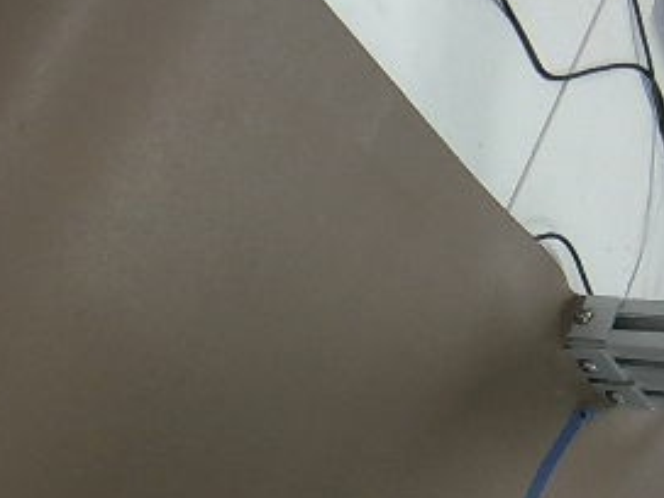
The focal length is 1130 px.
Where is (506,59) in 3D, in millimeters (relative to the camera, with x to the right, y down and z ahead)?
(109, -119, 741)

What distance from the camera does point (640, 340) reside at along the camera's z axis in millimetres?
568

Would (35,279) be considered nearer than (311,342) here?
Yes

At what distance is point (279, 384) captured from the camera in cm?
46.5

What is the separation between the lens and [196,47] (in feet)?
1.419

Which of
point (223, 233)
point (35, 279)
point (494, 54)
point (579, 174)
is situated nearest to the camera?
point (35, 279)

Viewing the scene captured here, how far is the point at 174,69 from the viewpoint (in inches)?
16.77

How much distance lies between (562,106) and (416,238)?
0.980 ft

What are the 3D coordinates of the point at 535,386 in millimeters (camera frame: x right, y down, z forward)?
(102, 70, 586)

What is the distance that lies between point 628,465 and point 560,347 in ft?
0.325

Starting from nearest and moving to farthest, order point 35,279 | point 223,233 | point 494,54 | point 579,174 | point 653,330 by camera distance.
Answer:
point 35,279, point 223,233, point 653,330, point 494,54, point 579,174

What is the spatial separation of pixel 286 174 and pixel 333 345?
77mm

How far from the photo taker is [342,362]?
19.31 inches

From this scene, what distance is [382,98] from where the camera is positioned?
1.655 ft

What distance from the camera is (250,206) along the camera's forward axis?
0.453 metres

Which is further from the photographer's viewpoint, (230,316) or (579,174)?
(579,174)

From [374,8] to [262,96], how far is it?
8.65 inches

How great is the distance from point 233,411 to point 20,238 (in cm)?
11.7

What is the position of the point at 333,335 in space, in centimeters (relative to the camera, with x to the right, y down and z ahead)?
(0.0, 3.7, 48.6)

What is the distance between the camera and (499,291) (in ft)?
1.850

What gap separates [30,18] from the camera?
0.382 m

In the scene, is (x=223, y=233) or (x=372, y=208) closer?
(x=223, y=233)

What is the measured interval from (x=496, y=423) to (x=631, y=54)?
14.80 inches
